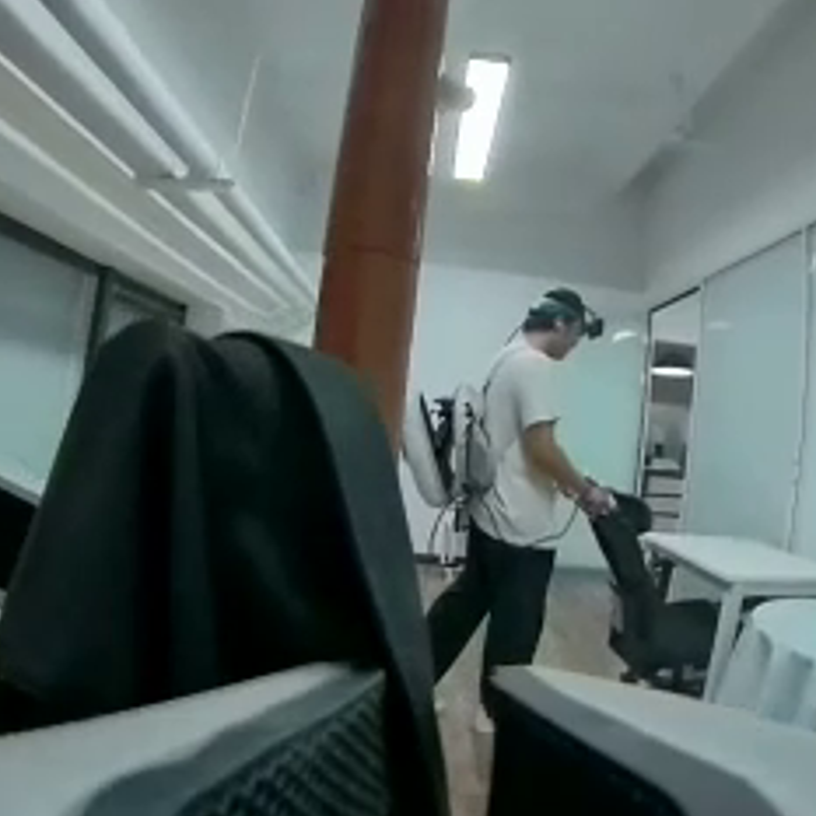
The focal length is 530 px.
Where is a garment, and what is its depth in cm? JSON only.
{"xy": [502, 583], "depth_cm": 189.9}
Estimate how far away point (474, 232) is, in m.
4.32
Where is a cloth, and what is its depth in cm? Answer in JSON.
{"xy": [527, 513], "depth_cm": 187.4}
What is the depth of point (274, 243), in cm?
289.8
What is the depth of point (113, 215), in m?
2.10
